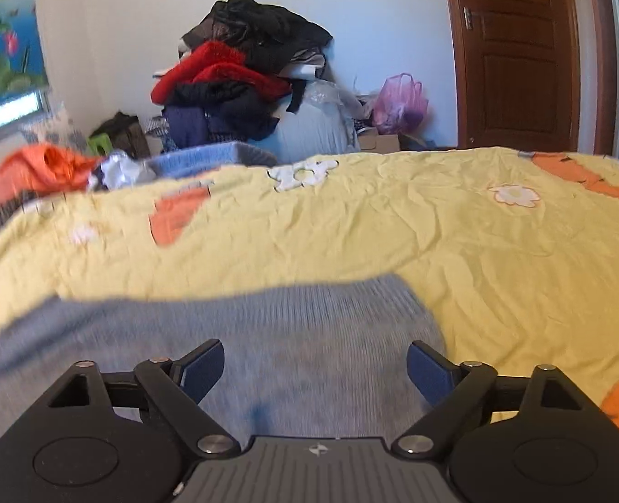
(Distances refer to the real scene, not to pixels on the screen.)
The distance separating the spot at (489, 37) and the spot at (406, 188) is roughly 191.8 cm.
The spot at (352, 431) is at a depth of 15.7 cm.
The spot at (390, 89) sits 163.3 cm from the camera.
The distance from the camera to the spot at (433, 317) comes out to 20.7 cm.
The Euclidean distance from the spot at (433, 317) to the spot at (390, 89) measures 172.7 cm.
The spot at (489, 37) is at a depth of 152.7 cm.
